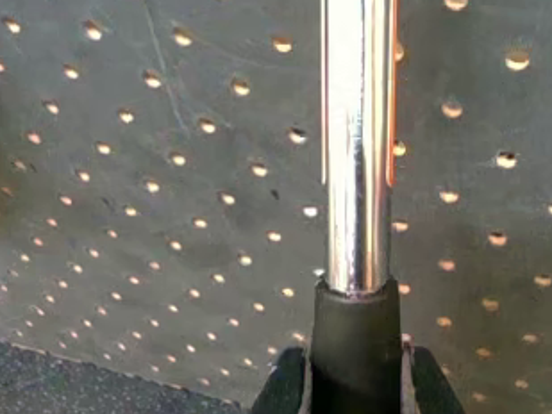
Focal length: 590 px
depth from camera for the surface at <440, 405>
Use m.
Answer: 0.077
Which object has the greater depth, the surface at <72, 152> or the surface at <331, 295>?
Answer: surface at <72, 152>
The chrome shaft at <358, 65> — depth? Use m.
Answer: 0.081
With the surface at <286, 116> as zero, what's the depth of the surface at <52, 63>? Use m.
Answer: 0.025
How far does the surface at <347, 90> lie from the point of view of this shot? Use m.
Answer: 0.083
